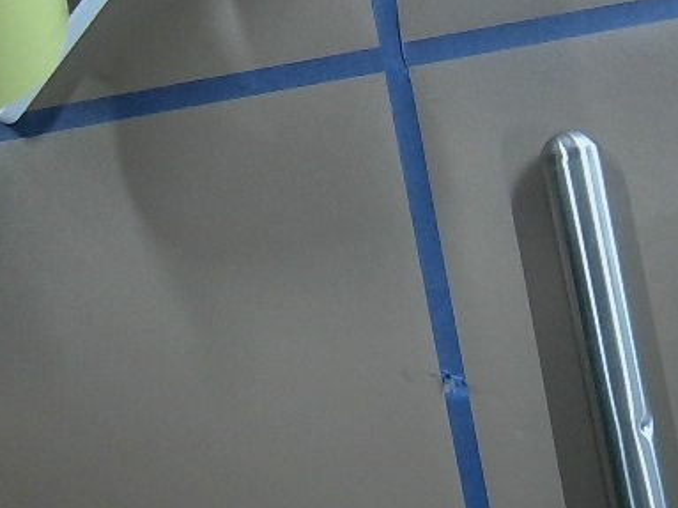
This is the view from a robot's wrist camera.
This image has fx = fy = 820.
**Question:** Work out how far the point at [565, 324] is from the camera's viewpoint.
a) 0.33 m b) 0.18 m
**Answer:** a

**Question:** Depth estimate for the point at [250, 310], please.
a) 0.34 m b) 0.18 m c) 0.10 m
**Answer:** a

**Question:** I want to know how far the point at [78, 269] is from the camera.
a) 0.34 m b) 0.19 m
**Answer:** a

**Question:** So how far away from us is the point at [677, 112] in this picture?
a) 0.33 m b) 0.67 m c) 1.39 m d) 2.86 m
**Answer:** a

**Question:** Tell me the distance from the viewpoint to the point at [317, 163].
a) 0.33 m b) 0.70 m
**Answer:** a

